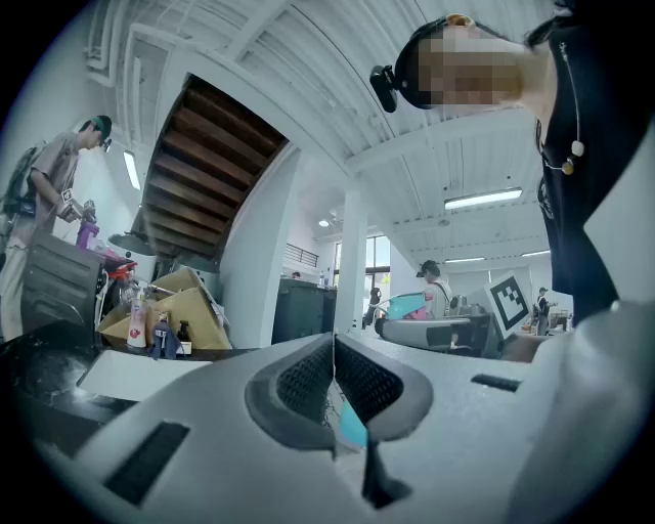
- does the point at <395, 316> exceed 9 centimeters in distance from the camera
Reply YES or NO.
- YES
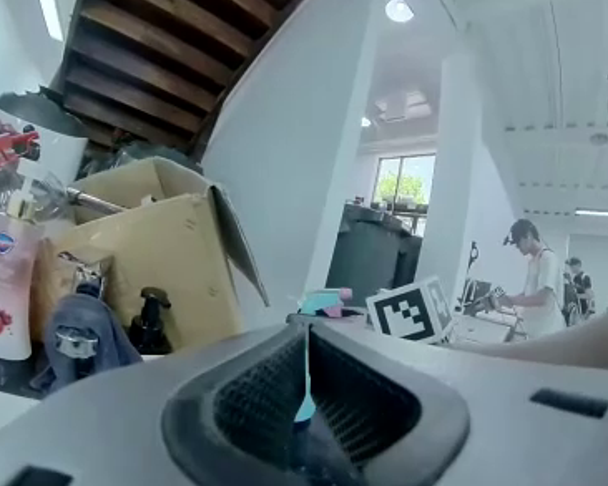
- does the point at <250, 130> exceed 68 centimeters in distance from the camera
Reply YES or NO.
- YES
